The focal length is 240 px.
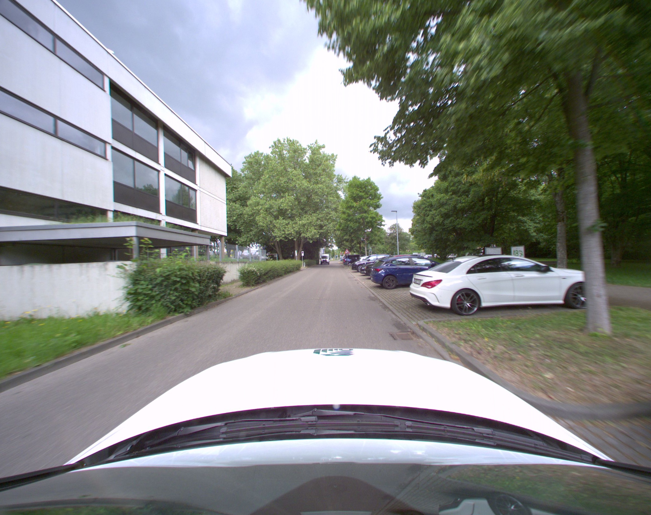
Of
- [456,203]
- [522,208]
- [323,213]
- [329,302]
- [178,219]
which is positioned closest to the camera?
[329,302]

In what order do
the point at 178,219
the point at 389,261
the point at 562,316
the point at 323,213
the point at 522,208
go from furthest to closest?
the point at 323,213, the point at 522,208, the point at 178,219, the point at 389,261, the point at 562,316

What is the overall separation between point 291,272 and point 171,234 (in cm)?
1653

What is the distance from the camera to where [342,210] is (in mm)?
29754

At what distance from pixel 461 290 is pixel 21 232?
36.9ft

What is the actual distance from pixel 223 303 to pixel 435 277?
278 inches

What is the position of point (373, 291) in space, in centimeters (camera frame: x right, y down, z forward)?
(192, 154, 1076)

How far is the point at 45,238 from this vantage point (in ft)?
20.4

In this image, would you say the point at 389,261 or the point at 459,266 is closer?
the point at 459,266

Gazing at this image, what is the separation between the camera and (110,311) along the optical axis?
6.15m

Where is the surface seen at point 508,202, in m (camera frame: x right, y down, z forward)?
(14.51, -4.32, 19.75)

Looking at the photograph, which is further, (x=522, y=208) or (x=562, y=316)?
(x=522, y=208)

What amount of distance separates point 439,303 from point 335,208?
35.3m

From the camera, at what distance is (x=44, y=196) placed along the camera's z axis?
7626 millimetres

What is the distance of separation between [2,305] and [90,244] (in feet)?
7.52

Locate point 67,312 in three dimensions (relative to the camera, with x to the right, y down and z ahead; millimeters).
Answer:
(-6727, 1416, 6232)

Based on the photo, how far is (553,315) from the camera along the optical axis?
5151 mm

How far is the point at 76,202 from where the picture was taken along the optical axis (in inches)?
338

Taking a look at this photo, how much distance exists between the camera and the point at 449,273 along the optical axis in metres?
6.15

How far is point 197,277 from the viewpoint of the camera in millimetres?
7097

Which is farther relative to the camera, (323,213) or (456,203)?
(323,213)

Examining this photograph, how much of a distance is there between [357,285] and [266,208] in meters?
30.6

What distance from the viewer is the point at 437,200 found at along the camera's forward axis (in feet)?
78.6
